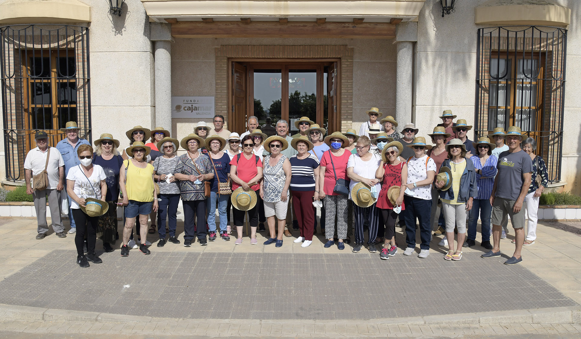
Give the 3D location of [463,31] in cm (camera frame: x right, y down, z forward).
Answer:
(374, -299, 964)

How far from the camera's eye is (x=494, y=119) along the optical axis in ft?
33.5

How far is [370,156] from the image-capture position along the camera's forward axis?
654 centimetres

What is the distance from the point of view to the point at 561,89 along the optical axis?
10.0 meters

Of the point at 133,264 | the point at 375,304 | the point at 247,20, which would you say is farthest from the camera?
the point at 247,20

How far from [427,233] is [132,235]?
4414mm

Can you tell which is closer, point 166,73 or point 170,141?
point 170,141

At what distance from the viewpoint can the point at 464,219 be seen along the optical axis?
6270mm

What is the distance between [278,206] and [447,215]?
2.45m

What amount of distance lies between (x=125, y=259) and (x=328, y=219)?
3.01 m

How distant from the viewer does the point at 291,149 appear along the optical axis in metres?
7.84

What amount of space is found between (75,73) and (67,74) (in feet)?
0.74

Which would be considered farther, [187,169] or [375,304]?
[187,169]

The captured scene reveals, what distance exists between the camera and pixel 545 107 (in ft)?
34.0

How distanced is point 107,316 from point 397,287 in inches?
127

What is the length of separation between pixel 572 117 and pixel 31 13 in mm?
12091

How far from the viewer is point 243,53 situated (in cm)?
1061

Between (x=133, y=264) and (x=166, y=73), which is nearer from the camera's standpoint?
(x=133, y=264)

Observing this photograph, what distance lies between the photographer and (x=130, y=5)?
9562 mm

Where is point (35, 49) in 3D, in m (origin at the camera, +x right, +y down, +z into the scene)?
(-5.79, -2.73, 10.12)

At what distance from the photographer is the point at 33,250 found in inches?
262

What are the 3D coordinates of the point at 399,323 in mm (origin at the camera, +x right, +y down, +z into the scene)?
(1092, 1542, 4461)

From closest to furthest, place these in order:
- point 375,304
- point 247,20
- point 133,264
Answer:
point 375,304, point 133,264, point 247,20
